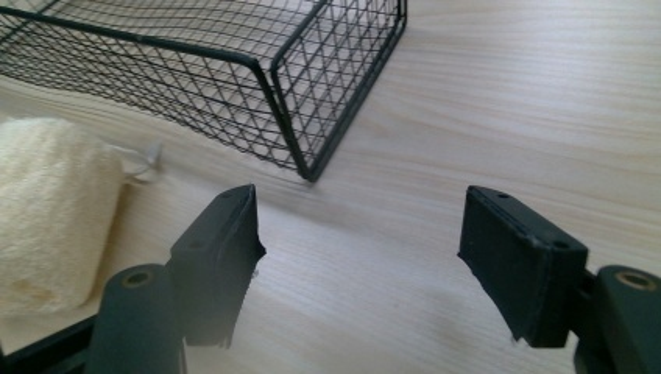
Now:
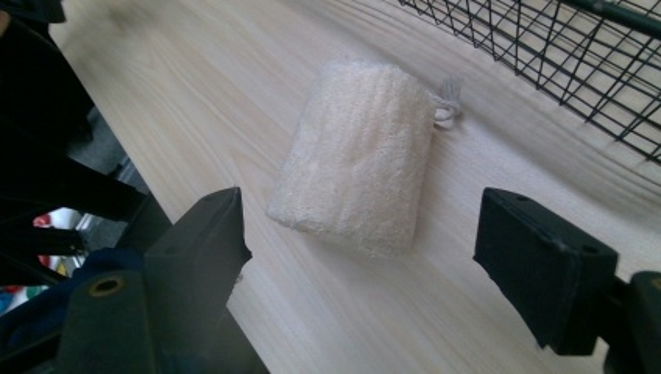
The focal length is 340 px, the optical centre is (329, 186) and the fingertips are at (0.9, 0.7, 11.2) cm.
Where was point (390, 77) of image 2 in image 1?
[51, 124]
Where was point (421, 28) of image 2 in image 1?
[118, 112]
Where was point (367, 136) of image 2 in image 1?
[13, 168]
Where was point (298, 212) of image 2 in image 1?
out of view
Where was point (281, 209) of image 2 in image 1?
out of view
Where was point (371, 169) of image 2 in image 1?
[13, 193]
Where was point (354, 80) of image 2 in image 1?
[12, 129]
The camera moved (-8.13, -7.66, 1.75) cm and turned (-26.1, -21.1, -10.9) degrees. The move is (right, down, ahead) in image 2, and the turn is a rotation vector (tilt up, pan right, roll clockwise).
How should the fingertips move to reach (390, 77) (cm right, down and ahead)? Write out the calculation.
In image 1: (51, 124)
Lens distortion: small
Without the rotation = (51, 124) rotated by (26.1, 21.1, 10.9) degrees = (212, -75)
Disparity in x = 212 - 390 = -178 px
Pixels from centre = 212 - 329 = -117 px
Depth = (focal length · move right - pixels from centre · move ahead) / disparity = (340 · (-8.13) - (-117) · 1.75) / (-178) = (-2764.2 - (-204.75)) / (-178) = -2559.45 / (-178) = 14.4 cm
Right of the camera = (x - centre x) · depth / focal length = (390 - 329) · 14.4 / 340 = 2.6 cm
Down from the camera = (y - centre y) · depth / focal length = (77 - 186) · 14.4 / 340 = -4.6 cm
From the fingertips = (right, down, depth) - fingertips = (2.6, -4.6, 14.4) - (0.9, 0.7, 11.2) = (1.7, -5.3, 3.2) cm
Would closing now pinch that exact spot? no
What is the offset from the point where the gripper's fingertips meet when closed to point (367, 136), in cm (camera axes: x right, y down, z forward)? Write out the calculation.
In image 1: (13, 168)
Lens distortion: small
Without the rotation = (13, 168) rotated by (26.1, 21.1, 10.9) degrees = (186, -26)
Disparity in x = 186 - 367 = -181 px
Pixels from centre = 186 - 329 = -143 px
Depth = (focal length · move right - pixels from centre · move ahead) / disparity = (340 · (-8.13) - (-143) · 1.75) / (-181) = (-2764.2 - (-250.25)) / (-181) = -2513.95 / (-181) = 13.9 cm
Right of the camera = (x - centre x) · depth / focal length = (367 - 329) · 13.9 / 340 = 1.6 cm
Down from the camera = (y - centre y) · depth / focal length = (136 - 186) · 13.9 / 340 = -2.0 cm
From the fingertips = (right, down, depth) - fingertips = (1.6, -2.0, 13.9) - (0.9, 0.7, 11.2) = (0.7, -2.7, 2.7) cm
Would closing now pinch that exact spot? no
